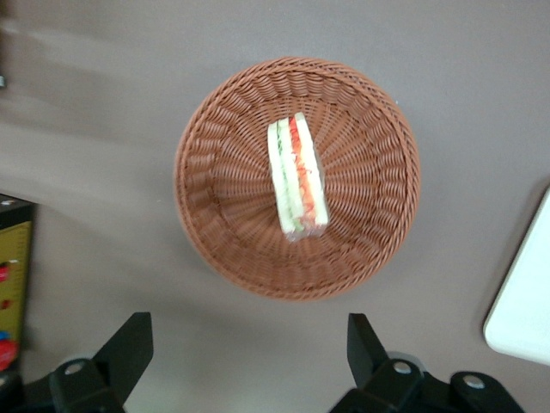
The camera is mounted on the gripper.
From the viewpoint of this photo, the surface at <466, 325> is 48.9 cm away.
In this image, the depth of the surface at <28, 143> is roughly 45.6 cm.
The surface at <18, 82> sits 43.8 cm from the camera.
The surface at <253, 100> has a depth from the camera of 40.6 cm.
The camera depth at the surface at <222, 397> is 53.8 cm.
The distance from the camera to the surface at <527, 215> is 44.8 cm.
Between the surface at <28, 143> and the surface at <253, 100>, the distance is 32.0 cm.
Looking through the camera, the surface at <92, 391> is about 9.2 cm away.
